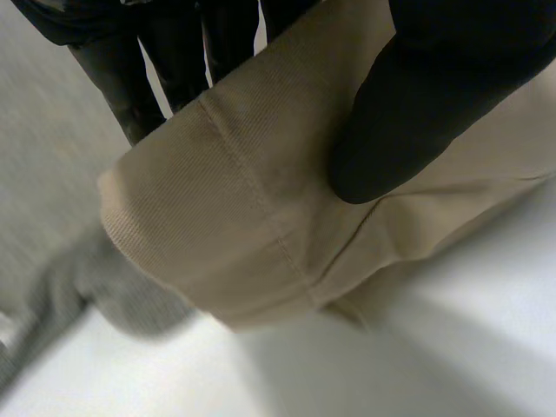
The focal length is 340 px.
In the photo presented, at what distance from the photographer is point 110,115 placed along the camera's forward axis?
575 mm

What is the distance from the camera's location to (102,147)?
0.58 meters

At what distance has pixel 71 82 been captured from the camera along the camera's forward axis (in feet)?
1.77

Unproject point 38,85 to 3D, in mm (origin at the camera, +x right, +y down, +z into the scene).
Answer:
(-370, -194, 520)

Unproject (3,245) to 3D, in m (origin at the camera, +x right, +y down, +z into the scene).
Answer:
(-0.441, 0.055, 0.542)

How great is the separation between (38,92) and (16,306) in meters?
0.35

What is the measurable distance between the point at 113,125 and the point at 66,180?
0.392ft

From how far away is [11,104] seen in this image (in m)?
0.51

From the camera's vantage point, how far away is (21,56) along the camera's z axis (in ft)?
1.65

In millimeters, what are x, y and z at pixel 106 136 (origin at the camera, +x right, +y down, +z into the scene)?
(-294, -128, 579)

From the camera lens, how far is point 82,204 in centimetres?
58.3

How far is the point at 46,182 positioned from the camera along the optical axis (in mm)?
552

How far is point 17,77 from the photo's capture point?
1.662 ft

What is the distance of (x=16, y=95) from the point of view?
1.674 feet
